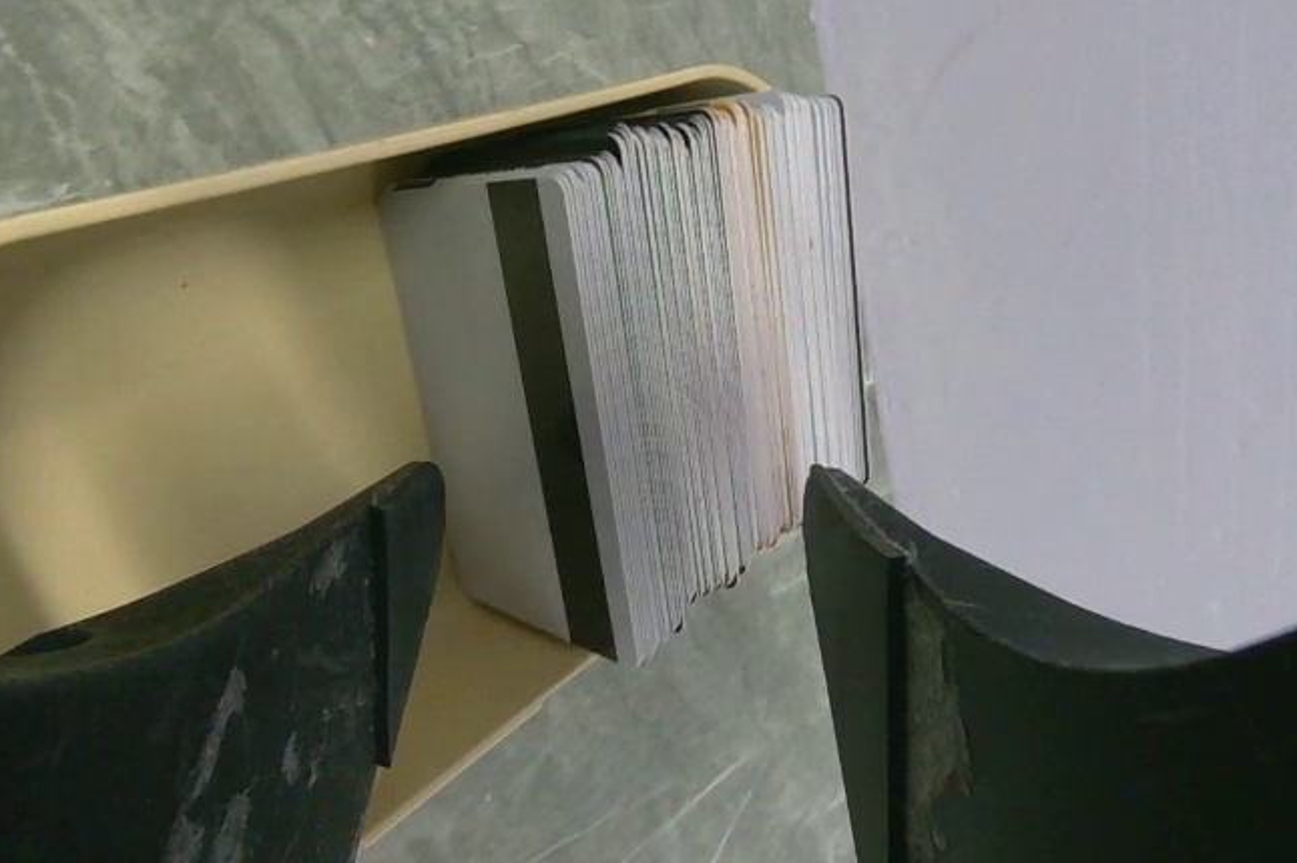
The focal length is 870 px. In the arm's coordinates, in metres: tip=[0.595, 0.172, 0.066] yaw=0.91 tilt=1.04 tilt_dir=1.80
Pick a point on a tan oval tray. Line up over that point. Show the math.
Tan oval tray: at (69, 402)
Going straight down, the gripper lands at: (620, 486)
Gap right in the image ≈ -0.068 m
Gap up in the image ≈ 0.016 m
Image right, in the arm's axes = (cos(yaw), sin(yaw)) = (cos(0.91), sin(0.91)) = (0.614, 0.790)
Image up, in the arm's axes = (-sin(yaw), cos(yaw)) = (-0.790, 0.614)
Move = gap right × image right + gap up × image up = -0.068 × (0.614, 0.790) + 0.016 × (-0.790, 0.614) = (-0.054, -0.044) m
Goal = tip + move = (0.595, 0.172) + (-0.054, -0.044) = (0.541, 0.128) m
Distance to move = √((-0.054)² + (-0.044)²) = 0.070 m
Already lined up (within 0.02 m)? 0.070 ≥ 0.02, so no
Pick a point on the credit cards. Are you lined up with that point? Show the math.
Credit cards: at (653, 382)
Going straight down, the gripper lands at: (620, 486)
Gap right in the image ≈ 0.005 m
Gap up in the image ≈ 0.018 m
Image right, in the arm's axes = (cos(yaw), sin(yaw)) = (cos(0.91), sin(0.91)) = (0.614, 0.790)
Image up, in the arm's axes = (-sin(yaw), cos(yaw)) = (-0.790, 0.614)
Move = gap right × image right + gap up × image up = 0.005 × (0.614, 0.790) + 0.018 × (-0.790, 0.614) = (-0.011, 0.015) m
Goal = tip + move = (0.595, 0.172) + (-0.011, 0.015) = (0.584, 0.187) m
Distance to move = √((-0.011)² + 0.015²) = 0.019 m
Lined up (within 0.02 m)? 0.019 < 0.02, so yes
